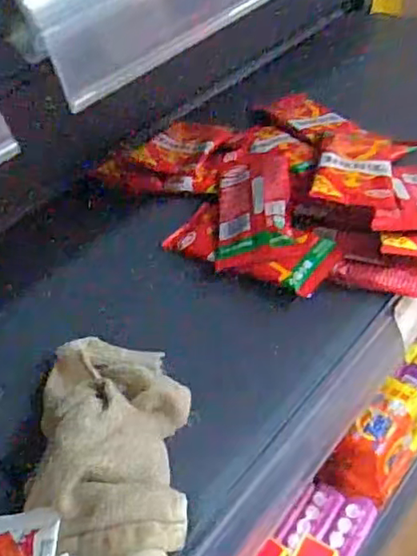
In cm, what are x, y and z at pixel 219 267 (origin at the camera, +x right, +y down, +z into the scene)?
(1.0, -0.9, 55.4)

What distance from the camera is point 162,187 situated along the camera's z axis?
641 millimetres

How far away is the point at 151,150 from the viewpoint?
25.88 inches

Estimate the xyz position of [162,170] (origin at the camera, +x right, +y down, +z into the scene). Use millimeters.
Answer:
(-49, -114, 644)

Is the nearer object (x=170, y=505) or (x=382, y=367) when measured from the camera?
(x=170, y=505)

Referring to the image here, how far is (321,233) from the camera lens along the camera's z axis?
57.8 centimetres

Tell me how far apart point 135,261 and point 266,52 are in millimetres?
445

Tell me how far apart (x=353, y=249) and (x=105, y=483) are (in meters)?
0.308

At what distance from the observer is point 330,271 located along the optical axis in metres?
0.531

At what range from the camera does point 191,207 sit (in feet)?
2.083

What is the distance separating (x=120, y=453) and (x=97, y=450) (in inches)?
0.61

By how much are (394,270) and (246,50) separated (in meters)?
0.474

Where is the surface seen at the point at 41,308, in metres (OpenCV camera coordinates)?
(-0.154, 0.028, 0.548)

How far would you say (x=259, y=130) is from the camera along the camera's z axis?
2.340ft

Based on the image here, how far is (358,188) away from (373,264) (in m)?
0.081

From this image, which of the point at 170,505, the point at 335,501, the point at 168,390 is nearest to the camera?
the point at 170,505

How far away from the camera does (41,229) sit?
1.889 ft

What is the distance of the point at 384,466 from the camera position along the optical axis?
682 mm

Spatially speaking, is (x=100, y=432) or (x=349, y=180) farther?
(x=349, y=180)

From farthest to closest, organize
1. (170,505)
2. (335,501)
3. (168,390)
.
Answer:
(335,501)
(168,390)
(170,505)

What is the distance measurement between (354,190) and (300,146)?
0.130 meters

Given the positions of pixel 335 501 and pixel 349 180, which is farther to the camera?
pixel 335 501

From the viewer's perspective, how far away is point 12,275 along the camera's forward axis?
55.2 cm
